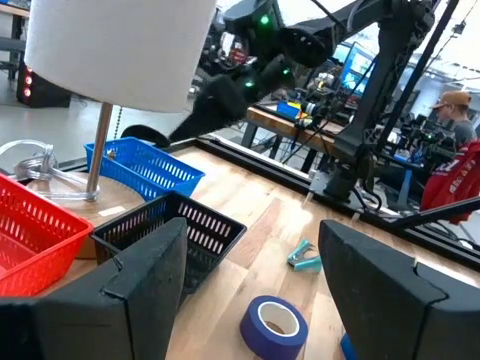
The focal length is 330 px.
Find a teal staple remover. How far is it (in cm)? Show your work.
Position in the image: (301, 263)
Opposite edges: (294, 249), (319, 270)
Size in the image = √((319 - 294)² + (270 - 249)²) = 33 px
True size ≈ 4.8 cm
Distance = focal length · true size / size in the image = 330 · 4.8 / 33 = 48.0 cm
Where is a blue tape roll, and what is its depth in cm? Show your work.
Position in the image: (273, 323)
Opposite edges: (244, 315), (302, 344)
Size in the image = √((302 - 244)² + (344 - 315)²) = 65 px
True size ≈ 6.0 cm
Distance = focal length · true size / size in the image = 330 · 6.0 / 65 = 30.5 cm
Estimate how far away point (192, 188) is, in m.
0.507
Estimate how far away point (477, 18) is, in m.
3.661
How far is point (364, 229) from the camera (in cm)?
72.0
